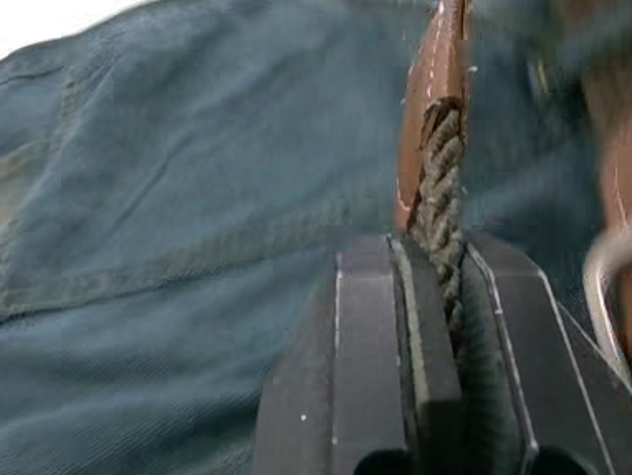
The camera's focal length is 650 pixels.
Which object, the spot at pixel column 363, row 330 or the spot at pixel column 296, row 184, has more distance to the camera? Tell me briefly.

The spot at pixel column 296, row 184, it's more distant.

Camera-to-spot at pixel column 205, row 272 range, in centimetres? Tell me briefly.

Close to 20.3cm.

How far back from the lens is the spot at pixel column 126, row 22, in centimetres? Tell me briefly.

33.0cm, roughly.

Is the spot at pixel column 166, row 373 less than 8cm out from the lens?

nope

